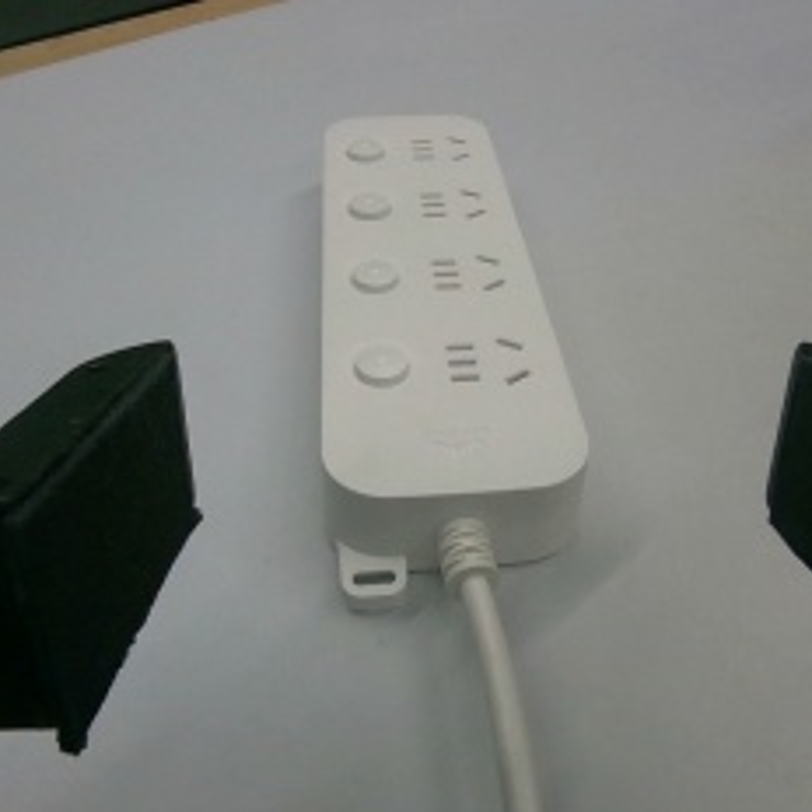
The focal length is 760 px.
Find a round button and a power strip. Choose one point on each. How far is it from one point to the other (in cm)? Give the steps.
Round button: pixel (383, 365), depth ≈ 20.7 cm
Power strip: pixel (453, 428), depth ≈ 19.4 cm
Offset across the image ≈ 2.5 cm
Depth offset = 20.7 − 19.4 = 1.3 cm
Straight-line distance = √(offset across the image² + depth offset²) = √(2.5² + 1.3²) = 2.8 cm
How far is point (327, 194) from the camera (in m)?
0.276
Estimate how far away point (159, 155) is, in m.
0.363
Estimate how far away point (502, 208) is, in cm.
26.8
